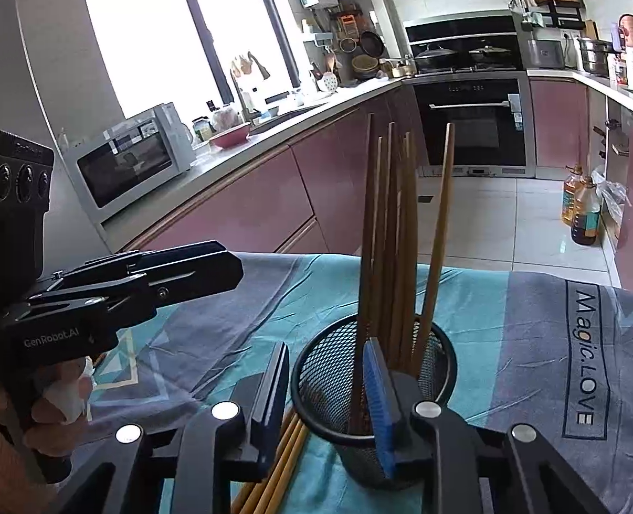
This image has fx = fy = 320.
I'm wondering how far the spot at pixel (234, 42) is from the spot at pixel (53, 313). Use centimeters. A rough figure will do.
216 centimeters
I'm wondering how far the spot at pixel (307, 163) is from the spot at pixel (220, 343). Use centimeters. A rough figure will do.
102 centimeters
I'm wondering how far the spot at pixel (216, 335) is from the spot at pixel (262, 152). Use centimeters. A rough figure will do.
81 centimeters
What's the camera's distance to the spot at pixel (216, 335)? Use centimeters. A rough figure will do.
37 centimeters
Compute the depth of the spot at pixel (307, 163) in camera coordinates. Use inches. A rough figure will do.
49 inches
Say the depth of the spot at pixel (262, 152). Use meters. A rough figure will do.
1.04 meters
